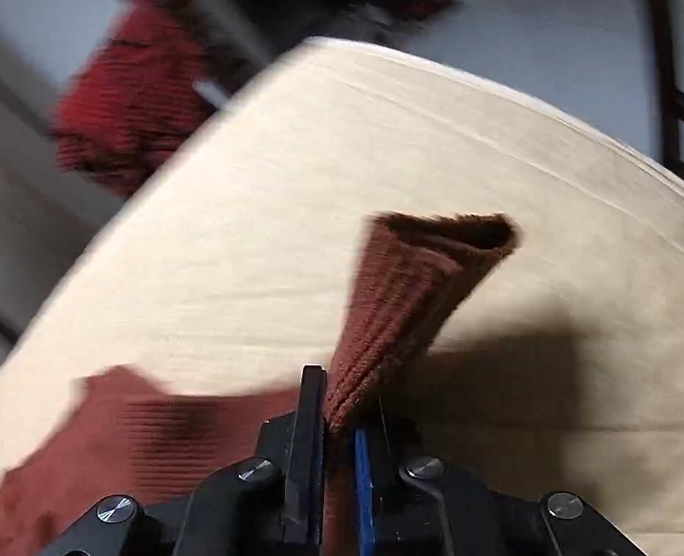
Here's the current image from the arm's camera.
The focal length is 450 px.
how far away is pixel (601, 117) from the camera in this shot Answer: 1056 millimeters
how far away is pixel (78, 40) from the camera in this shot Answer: 1494 millimeters
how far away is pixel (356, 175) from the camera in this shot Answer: 225 millimeters
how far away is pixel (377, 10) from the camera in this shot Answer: 2460 millimeters
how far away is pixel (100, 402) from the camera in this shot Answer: 252 millimeters
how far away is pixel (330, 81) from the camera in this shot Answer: 313 millimeters
